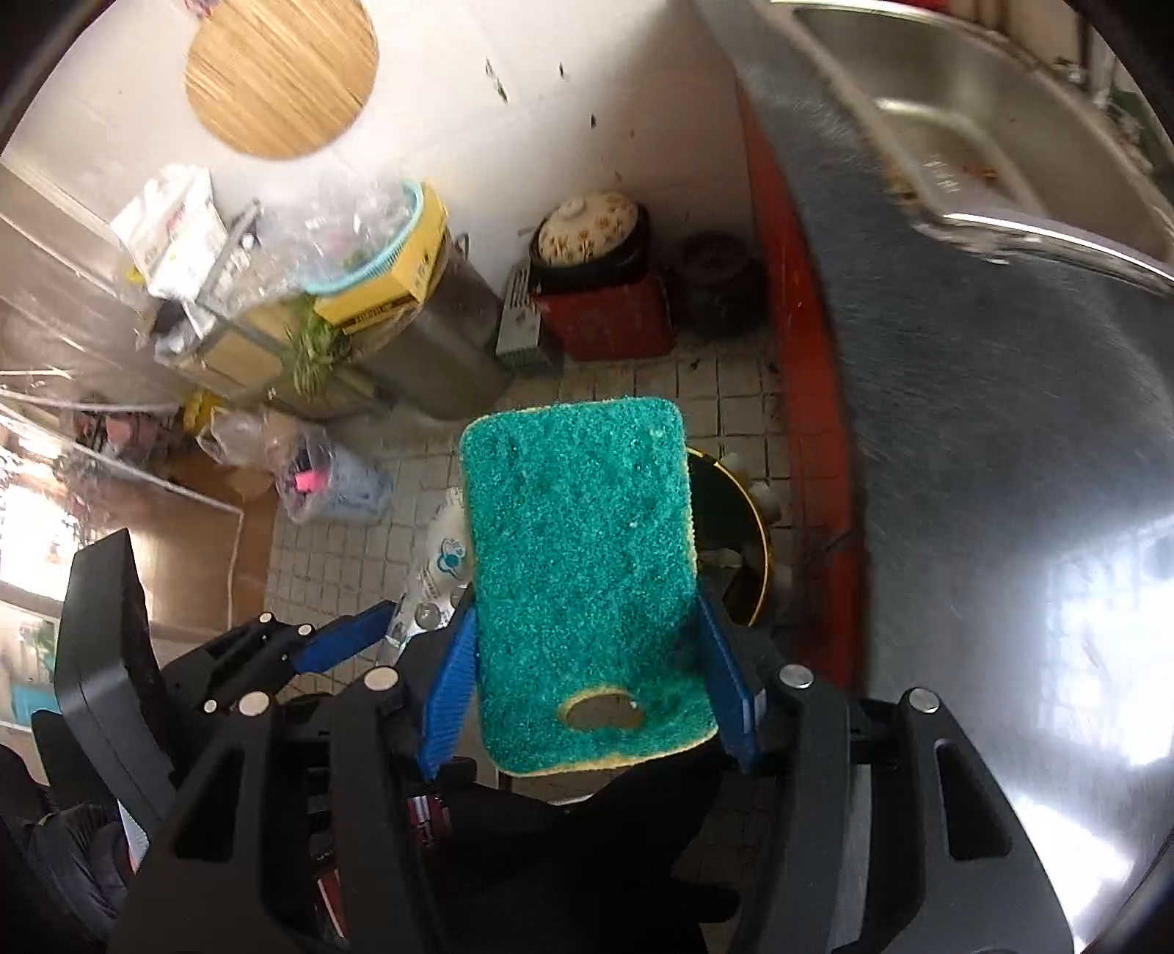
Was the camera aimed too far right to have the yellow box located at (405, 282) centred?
yes
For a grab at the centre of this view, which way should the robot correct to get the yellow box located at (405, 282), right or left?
left
